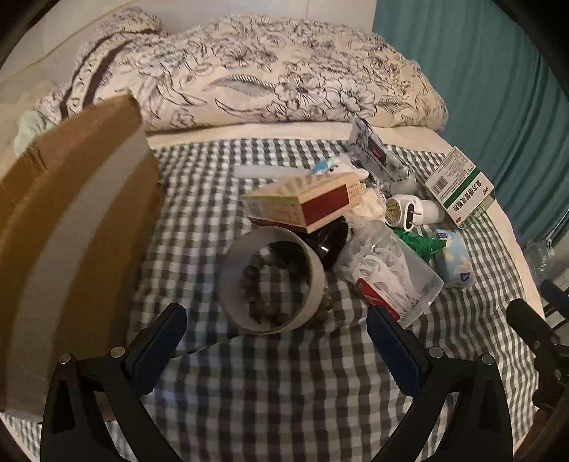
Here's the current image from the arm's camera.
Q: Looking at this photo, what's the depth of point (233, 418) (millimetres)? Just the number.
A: 127
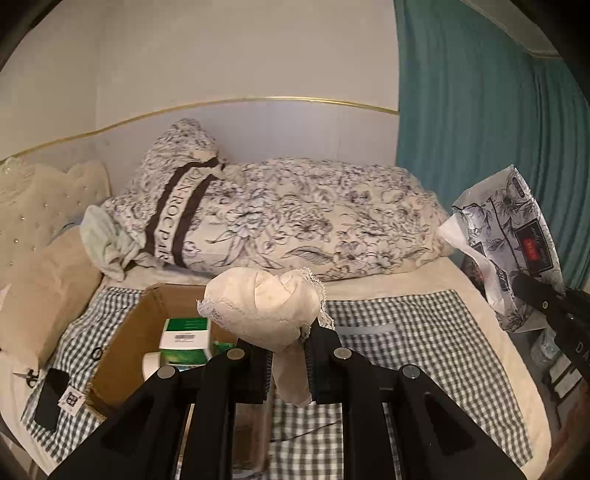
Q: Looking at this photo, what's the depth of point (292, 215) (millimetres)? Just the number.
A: 625
